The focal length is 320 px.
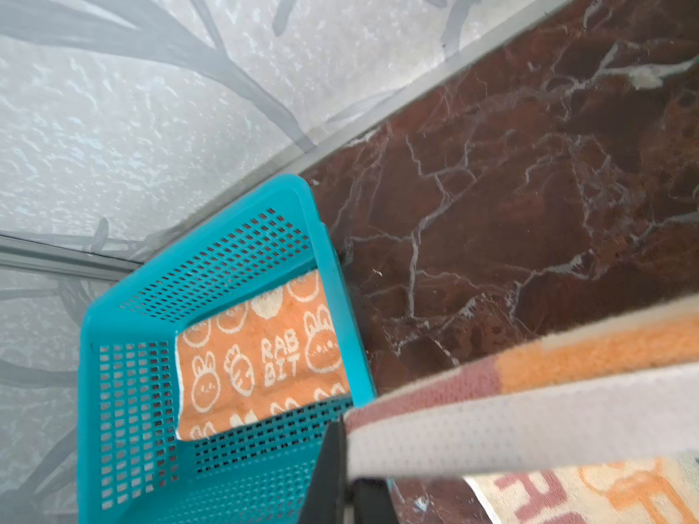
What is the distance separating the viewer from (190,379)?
16.15 inches

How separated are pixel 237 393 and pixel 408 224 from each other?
0.882ft

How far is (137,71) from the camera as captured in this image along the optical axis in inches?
11.63

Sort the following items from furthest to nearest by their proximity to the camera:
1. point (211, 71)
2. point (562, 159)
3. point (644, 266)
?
point (211, 71) → point (562, 159) → point (644, 266)

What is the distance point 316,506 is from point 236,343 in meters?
0.352

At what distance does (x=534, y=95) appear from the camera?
0.992 feet

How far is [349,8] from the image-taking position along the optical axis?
0.298 meters

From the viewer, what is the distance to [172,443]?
40.7 cm

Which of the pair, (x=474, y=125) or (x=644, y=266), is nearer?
(x=644, y=266)

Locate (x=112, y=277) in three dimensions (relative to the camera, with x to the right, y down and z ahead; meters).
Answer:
(-0.396, 0.025, 0.531)

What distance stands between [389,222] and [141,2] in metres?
0.276

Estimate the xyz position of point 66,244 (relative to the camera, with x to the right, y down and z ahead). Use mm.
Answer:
(-421, -25, 473)

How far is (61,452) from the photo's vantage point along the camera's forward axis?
1.375 ft

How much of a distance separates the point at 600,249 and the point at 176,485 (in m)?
0.511

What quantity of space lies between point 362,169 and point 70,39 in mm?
278

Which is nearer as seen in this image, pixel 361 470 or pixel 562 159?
pixel 361 470

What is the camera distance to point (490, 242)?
0.297m

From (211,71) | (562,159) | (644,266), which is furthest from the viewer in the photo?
(211,71)

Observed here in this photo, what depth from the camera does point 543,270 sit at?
0.273 m

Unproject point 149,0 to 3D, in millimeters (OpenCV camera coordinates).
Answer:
(-159, -195, 252)

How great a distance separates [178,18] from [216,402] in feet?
1.208

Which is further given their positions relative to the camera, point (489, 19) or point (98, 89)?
point (489, 19)

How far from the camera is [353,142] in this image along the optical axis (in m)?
0.389
